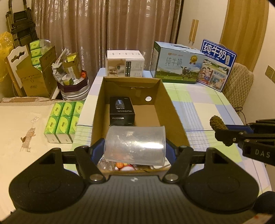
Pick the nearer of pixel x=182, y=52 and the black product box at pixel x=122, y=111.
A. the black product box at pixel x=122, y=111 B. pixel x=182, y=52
A
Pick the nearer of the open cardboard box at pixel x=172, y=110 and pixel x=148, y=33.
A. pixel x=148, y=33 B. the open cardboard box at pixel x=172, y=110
B
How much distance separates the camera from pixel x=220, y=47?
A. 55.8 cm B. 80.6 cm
A
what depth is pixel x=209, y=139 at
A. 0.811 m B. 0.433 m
B
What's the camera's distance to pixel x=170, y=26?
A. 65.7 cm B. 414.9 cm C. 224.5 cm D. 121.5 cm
D
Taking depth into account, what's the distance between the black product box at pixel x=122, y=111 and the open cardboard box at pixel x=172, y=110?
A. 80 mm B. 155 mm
B
